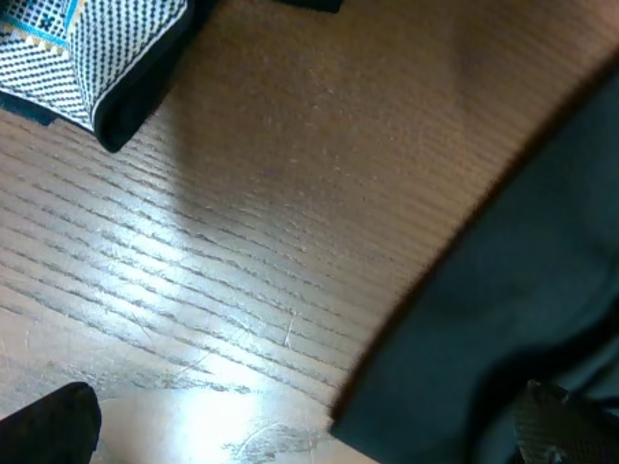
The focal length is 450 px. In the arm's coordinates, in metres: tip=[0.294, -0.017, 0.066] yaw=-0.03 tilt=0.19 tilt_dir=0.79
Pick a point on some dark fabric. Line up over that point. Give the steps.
Dark fabric: pixel (581, 296)
Where the gripper would land: (279, 270)
Error right in the picture ~ 0.121 m
Error up in the picture ~ -0.011 m
Picture right, in the arm's axes = (cos(yaw), sin(yaw)) = (cos(-0.03), sin(-0.03)) = (1.000, -0.030)
Picture up, in the arm's axes = (-sin(yaw), cos(yaw)) = (0.030, 1.000)
Move = error right * picture right + error up * picture up = 0.121 * (1.000, -0.030) + (-0.011) * (0.030, 1.000) = (0.121, -0.015) m
New position = tip + move = (0.294, -0.017) + (0.121, -0.015) = (0.415, -0.032) m
Distance to move = sqrt(0.121**2 + (-0.015)**2) = 0.122 m
Lined up before the move (within 0.02 m)? 0.122 >= 0.02, so no
